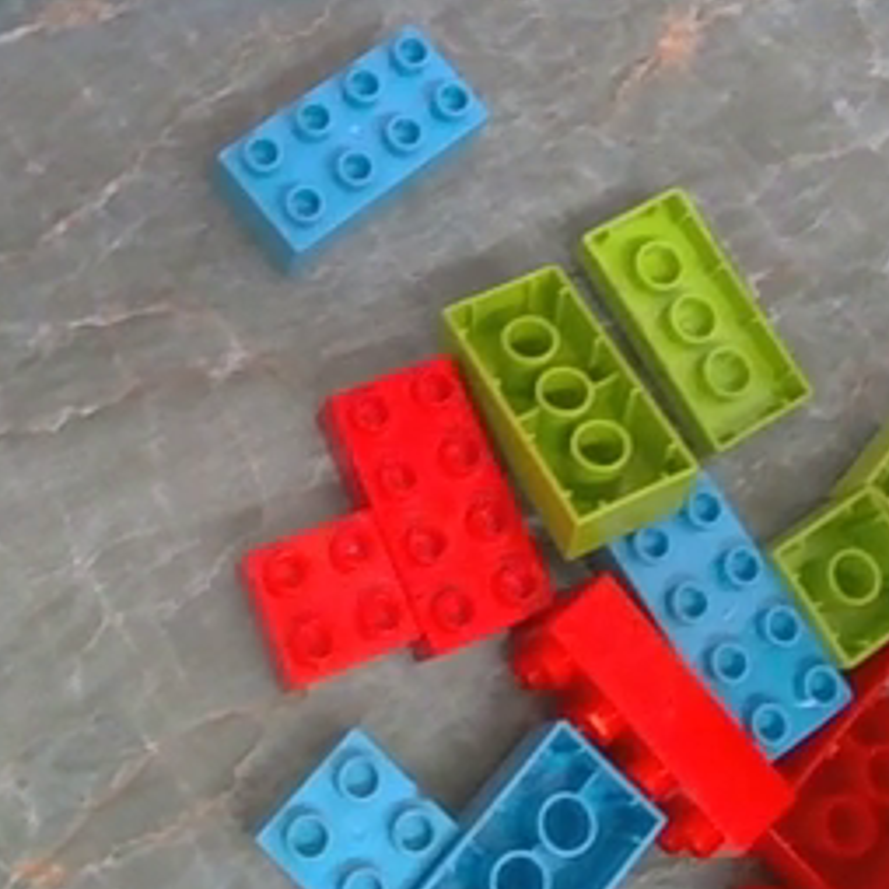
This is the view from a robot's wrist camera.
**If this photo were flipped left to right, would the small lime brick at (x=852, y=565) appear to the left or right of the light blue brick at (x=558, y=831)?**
Left.

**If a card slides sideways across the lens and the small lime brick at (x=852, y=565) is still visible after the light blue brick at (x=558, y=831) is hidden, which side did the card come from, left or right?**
Left.

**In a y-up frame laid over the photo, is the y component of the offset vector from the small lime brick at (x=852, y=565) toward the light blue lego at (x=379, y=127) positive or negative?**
Positive.

